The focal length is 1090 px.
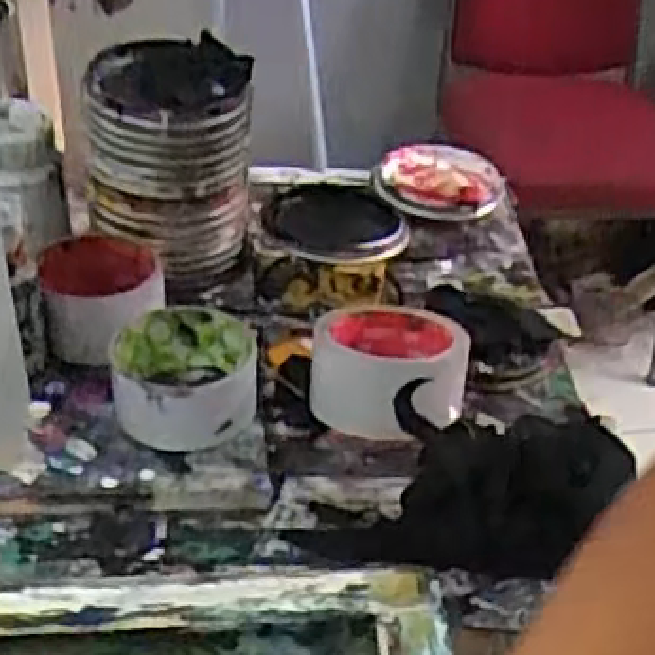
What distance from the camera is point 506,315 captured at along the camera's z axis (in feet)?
2.54

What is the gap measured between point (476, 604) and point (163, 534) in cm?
17.3

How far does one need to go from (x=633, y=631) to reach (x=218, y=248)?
18.17 inches

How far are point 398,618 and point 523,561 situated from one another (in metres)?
0.13

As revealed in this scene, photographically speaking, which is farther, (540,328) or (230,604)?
(540,328)

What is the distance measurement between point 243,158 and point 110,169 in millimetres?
83

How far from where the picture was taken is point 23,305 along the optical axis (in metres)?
0.65

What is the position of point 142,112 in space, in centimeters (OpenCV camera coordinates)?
(-10.9, -12.5, 68.2)

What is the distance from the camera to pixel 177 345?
669 mm

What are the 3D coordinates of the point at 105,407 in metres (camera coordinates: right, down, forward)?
(-0.130, 0.048, 0.643)

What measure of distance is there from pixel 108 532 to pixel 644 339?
69.31 inches

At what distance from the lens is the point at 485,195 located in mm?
911

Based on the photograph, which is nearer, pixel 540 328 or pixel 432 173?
pixel 540 328

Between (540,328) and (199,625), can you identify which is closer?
(199,625)

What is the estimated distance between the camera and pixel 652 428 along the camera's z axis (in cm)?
202.3

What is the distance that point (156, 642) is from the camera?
1.570ft

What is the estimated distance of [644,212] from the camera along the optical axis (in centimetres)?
212.4

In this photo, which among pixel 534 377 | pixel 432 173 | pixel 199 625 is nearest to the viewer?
pixel 199 625

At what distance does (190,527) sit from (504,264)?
1.223 feet

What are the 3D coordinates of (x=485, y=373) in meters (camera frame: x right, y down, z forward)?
(0.105, 0.032, 0.719)

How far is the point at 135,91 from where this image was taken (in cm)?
69.4

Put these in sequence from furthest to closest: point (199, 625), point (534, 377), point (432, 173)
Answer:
point (432, 173) > point (534, 377) > point (199, 625)

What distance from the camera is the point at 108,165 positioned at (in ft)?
2.31
